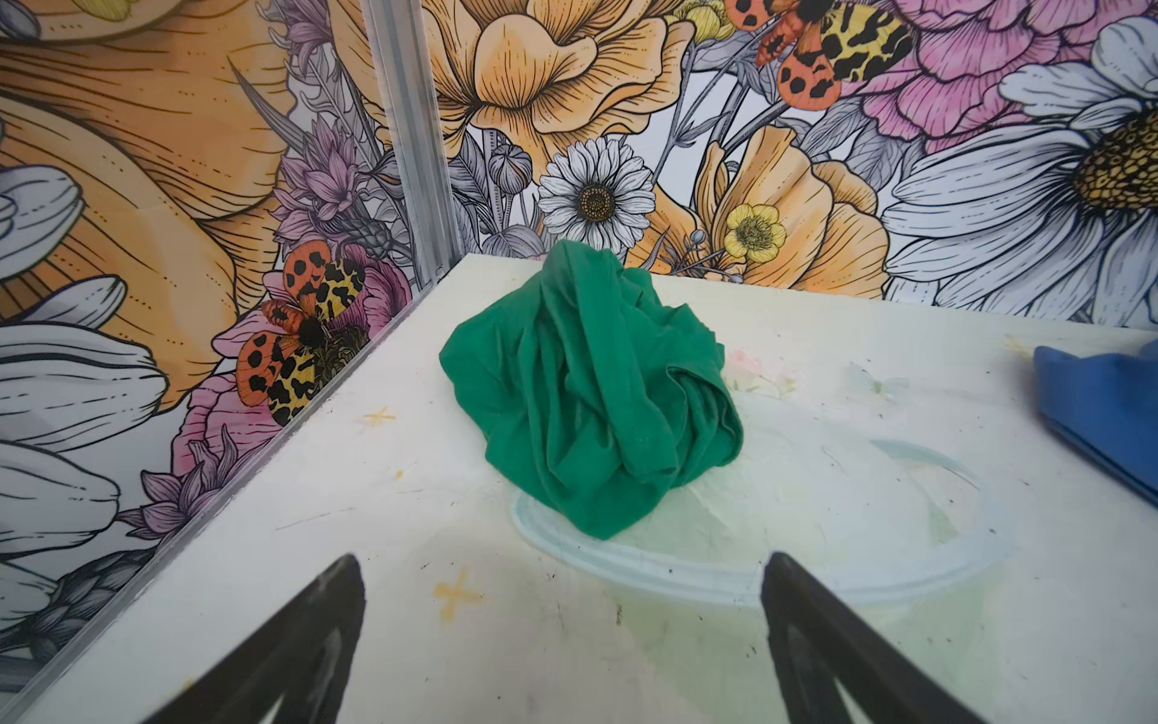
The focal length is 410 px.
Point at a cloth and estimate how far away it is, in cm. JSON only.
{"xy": [588, 388], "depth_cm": 21.0}
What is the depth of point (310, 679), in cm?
7.9
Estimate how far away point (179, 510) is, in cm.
26.8
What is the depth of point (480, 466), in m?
0.253
